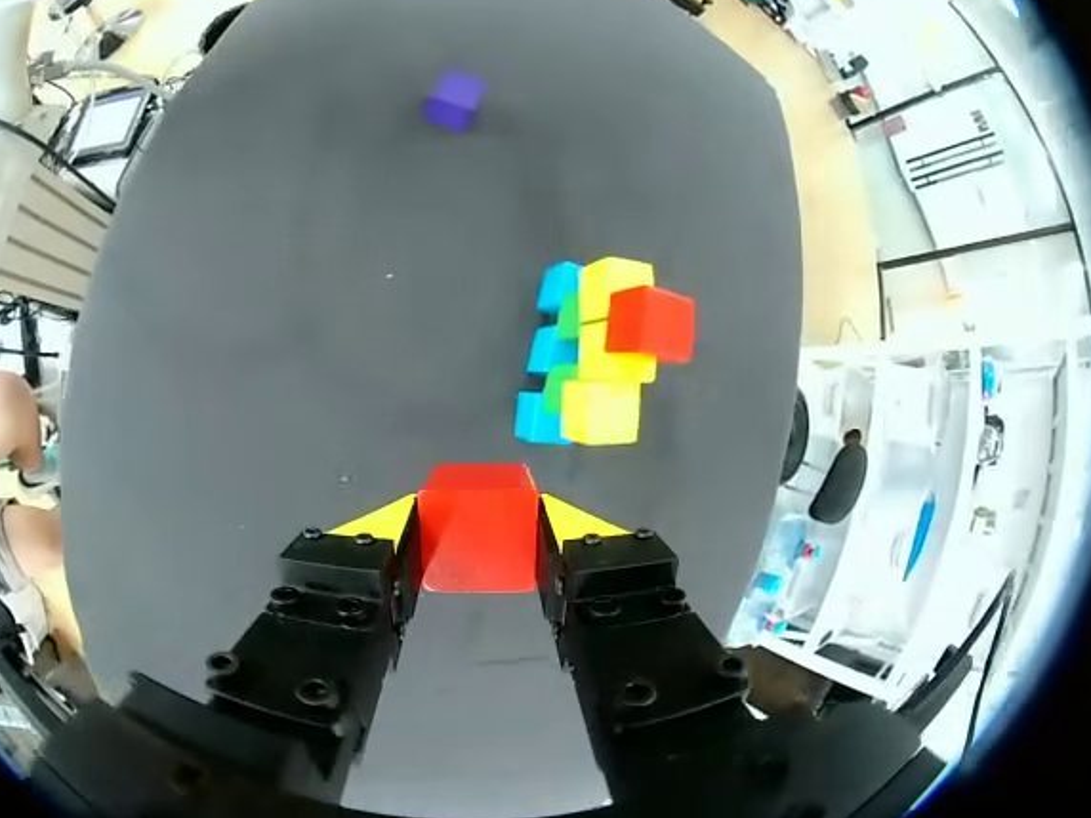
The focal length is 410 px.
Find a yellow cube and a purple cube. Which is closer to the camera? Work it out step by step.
Yellow cube: pixel (601, 414), depth ≈ 18.1 cm
Purple cube: pixel (452, 102), depth ≈ 23.2 cm
Comparison: 18.1 < 23.2
Closer: yellow cube
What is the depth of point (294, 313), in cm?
22.3
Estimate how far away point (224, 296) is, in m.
0.209
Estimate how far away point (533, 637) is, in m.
0.258
